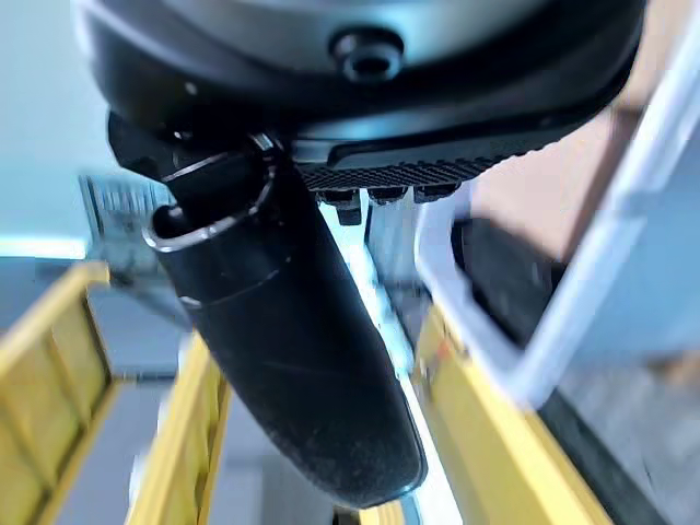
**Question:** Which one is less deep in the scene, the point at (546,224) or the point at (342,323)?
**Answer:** The point at (342,323).

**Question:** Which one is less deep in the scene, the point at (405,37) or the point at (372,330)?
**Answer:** The point at (405,37).

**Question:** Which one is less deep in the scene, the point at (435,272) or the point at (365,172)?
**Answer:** The point at (365,172).

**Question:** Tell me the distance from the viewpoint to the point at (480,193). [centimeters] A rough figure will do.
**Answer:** About 61cm.

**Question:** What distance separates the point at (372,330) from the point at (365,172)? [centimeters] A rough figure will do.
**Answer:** About 4cm.

